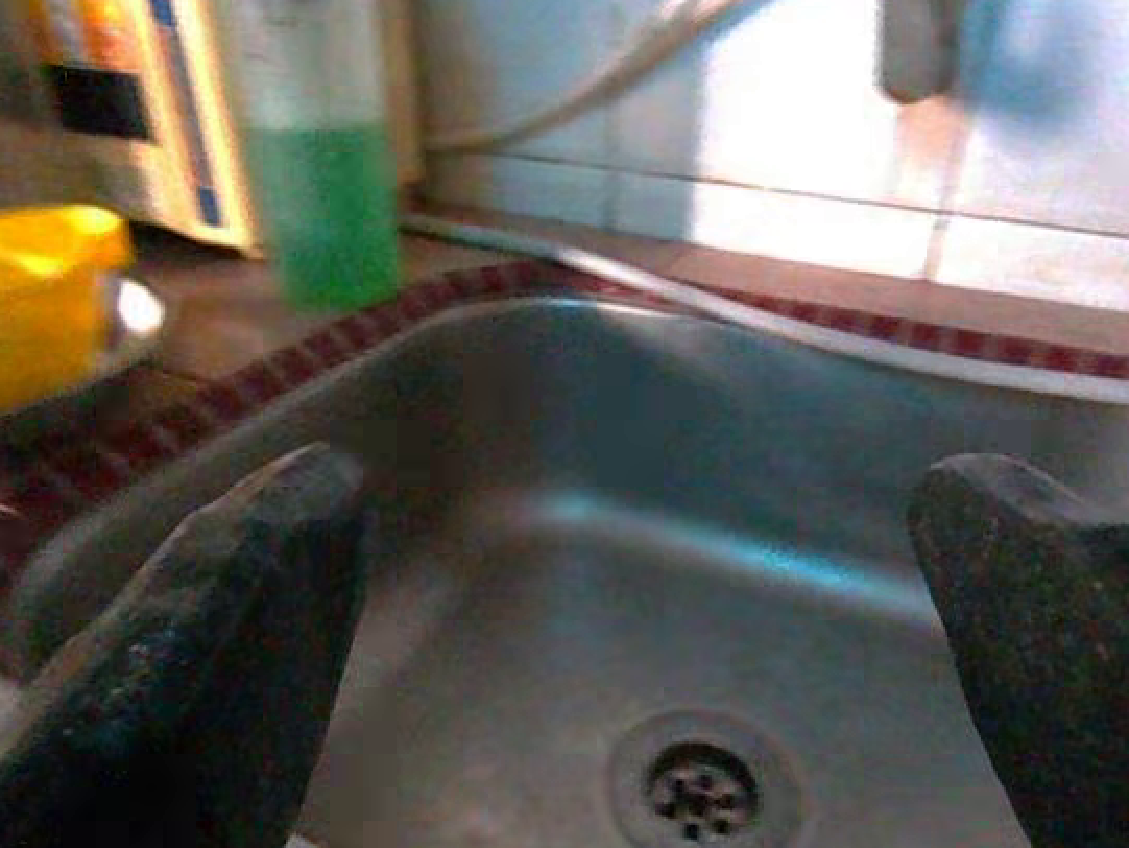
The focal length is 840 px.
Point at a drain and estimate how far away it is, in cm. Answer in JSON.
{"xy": [706, 803], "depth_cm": 36.2}
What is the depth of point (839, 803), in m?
0.352
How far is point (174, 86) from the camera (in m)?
0.385
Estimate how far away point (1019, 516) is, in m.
0.080
